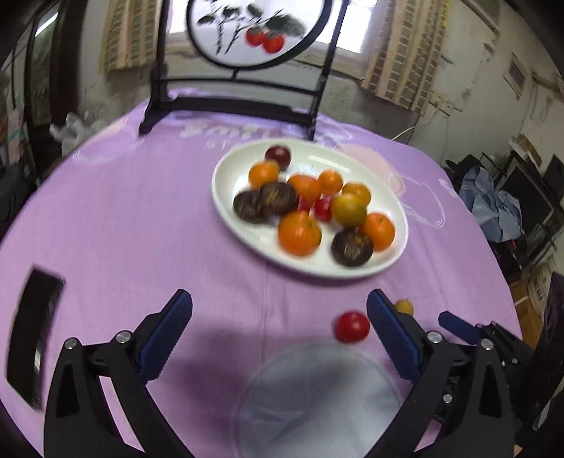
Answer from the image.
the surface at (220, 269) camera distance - 19.8 cm
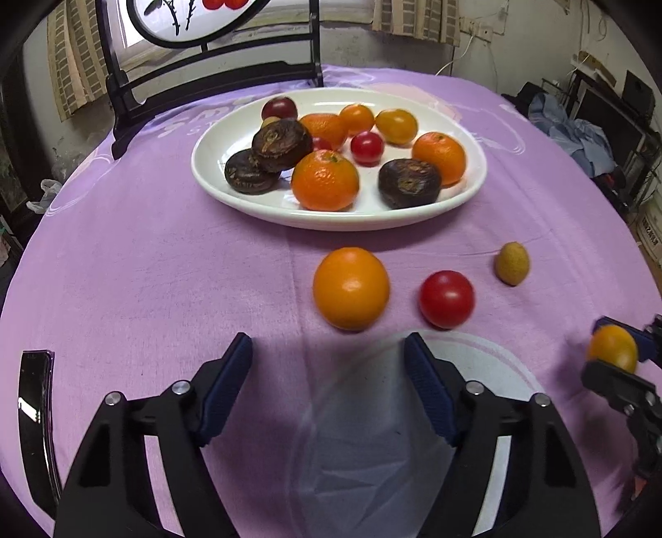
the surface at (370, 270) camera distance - 11.0 cm
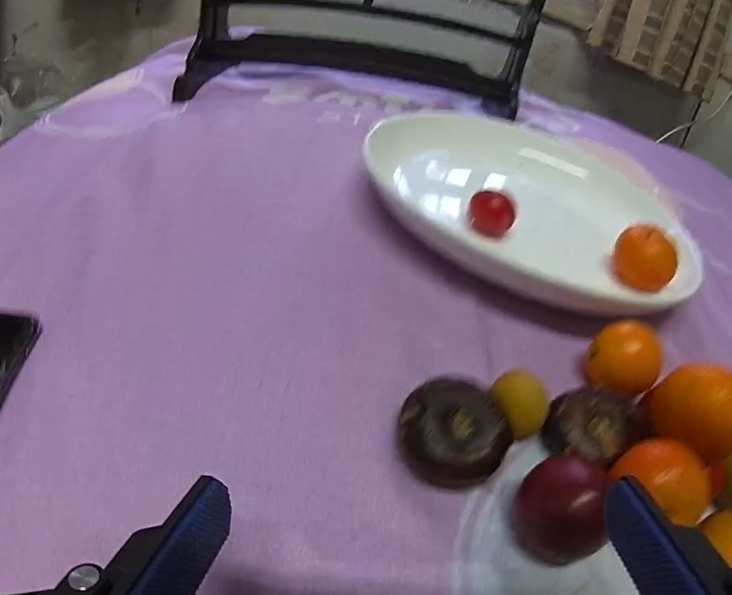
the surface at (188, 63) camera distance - 42.5 cm
